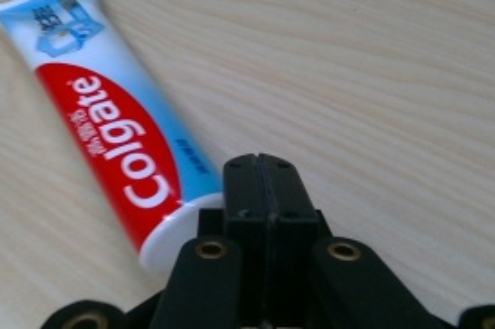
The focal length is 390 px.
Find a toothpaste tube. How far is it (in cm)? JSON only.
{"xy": [150, 167], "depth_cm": 12.5}
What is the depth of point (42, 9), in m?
0.20
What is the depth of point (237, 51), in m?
0.20
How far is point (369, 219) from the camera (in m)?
0.15
